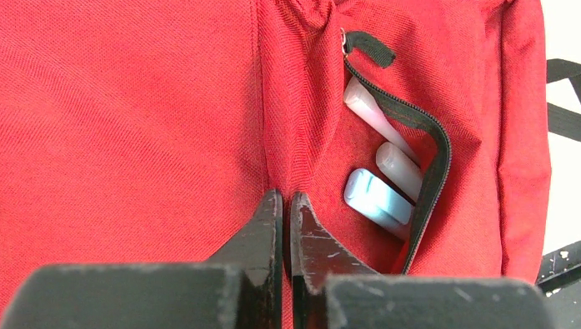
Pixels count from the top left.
**How far is the surface at column 274, row 102 from me, looking through this camera?**
0.167 m

**How far is the surface at column 157, row 54 from me, looking through this camera?**
0.180 m

**How far is the surface at column 368, row 10 from me, looking through this camera?**
0.216 m

**How far is the surface at column 391, row 176 from me, looking through this camera?**
0.222 m

**How far is the surface at column 69, row 141 from me, looking through this camera?**
0.179 m

**How far is the surface at column 255, row 17 from me, looking through this camera?**
0.181 m

